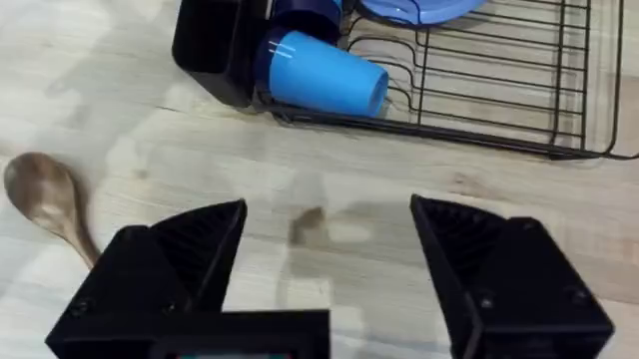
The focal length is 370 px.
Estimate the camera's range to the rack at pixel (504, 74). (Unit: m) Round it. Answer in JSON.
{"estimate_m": 0.45}
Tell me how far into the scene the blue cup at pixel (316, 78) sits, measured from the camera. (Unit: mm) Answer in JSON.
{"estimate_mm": 347}
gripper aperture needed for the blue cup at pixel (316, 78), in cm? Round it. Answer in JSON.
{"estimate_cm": 6}
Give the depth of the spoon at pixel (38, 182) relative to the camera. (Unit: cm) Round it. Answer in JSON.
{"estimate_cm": 42}
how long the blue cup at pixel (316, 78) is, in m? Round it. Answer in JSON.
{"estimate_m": 0.13}
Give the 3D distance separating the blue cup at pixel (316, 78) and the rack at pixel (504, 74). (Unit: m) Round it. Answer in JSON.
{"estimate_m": 0.26}
